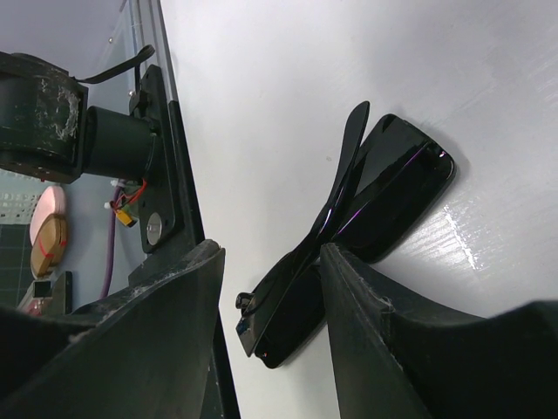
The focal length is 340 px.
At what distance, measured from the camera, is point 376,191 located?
5.73 inches

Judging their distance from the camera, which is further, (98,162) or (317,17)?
(98,162)

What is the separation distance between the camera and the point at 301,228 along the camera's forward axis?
194mm

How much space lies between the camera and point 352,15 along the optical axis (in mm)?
185

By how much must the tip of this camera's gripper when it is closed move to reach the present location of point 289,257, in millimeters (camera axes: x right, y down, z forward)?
(9, 7, 23)

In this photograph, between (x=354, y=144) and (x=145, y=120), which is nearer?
(x=354, y=144)

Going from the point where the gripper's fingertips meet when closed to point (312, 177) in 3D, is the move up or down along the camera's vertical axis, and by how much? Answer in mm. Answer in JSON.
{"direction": "up", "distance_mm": 35}

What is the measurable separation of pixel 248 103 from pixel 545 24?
0.17 metres

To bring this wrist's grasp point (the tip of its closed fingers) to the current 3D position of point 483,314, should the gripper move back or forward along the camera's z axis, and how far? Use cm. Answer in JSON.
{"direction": "back", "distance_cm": 2.5}

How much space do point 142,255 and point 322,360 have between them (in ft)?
0.77

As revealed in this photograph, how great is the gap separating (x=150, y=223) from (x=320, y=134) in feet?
0.65

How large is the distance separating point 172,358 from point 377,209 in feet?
0.33

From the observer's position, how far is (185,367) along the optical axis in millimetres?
91

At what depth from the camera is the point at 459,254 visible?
133mm

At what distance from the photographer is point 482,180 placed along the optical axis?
0.425 ft

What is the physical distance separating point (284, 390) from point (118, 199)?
0.31 metres

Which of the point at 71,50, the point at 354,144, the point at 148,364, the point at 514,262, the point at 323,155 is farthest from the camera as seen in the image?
the point at 71,50

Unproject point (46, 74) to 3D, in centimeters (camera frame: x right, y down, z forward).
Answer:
(-17.3, -9.9, 25.4)

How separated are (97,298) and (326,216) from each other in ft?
1.27

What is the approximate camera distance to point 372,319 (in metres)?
0.07

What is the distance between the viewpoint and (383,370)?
0.07 metres

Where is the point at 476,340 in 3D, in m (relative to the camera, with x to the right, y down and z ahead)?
(0.024, 0.016, 0.040)

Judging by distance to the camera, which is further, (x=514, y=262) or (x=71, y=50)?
(x=71, y=50)

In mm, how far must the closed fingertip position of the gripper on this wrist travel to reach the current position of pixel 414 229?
62

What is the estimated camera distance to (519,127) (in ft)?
0.40

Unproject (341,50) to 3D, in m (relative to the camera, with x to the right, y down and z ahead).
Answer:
(0.036, -0.086, 0.188)

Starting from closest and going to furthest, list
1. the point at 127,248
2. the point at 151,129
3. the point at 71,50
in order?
1. the point at 151,129
2. the point at 127,248
3. the point at 71,50
